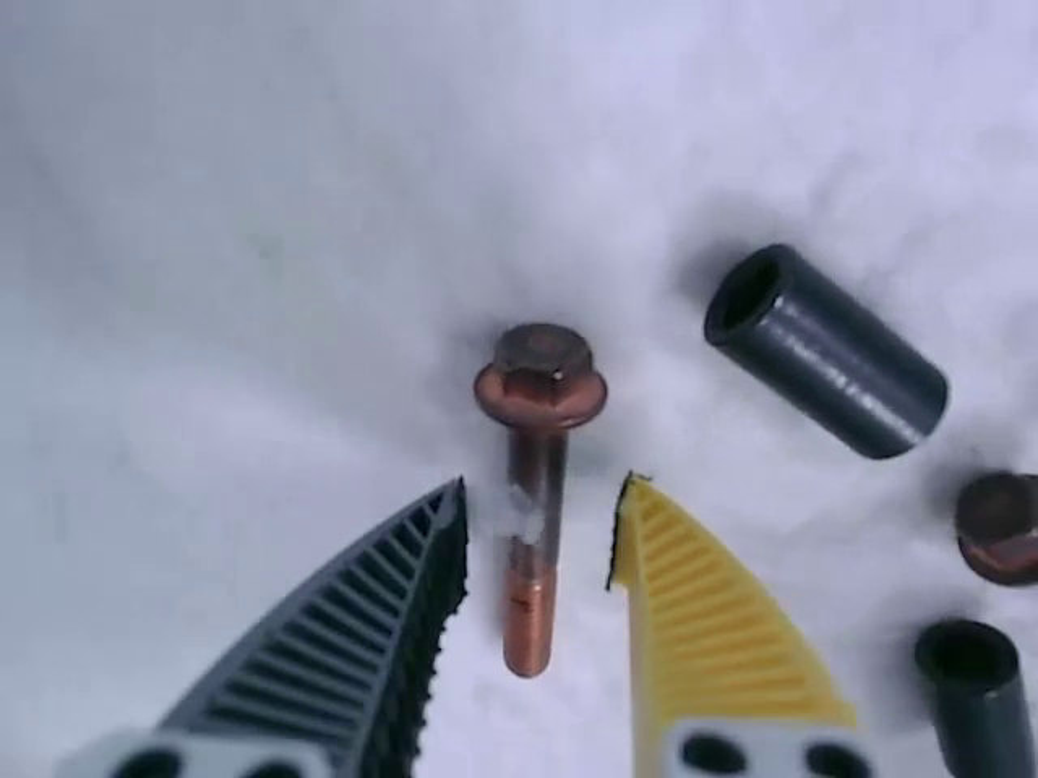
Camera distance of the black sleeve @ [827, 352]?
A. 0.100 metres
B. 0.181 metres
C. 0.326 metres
A
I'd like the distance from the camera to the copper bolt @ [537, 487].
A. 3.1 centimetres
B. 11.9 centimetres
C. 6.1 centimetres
B
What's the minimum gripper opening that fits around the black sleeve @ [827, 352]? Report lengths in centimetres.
1.6 centimetres
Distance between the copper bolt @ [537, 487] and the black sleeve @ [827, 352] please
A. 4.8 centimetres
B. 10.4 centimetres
A
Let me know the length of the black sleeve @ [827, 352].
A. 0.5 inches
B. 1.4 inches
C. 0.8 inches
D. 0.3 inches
B
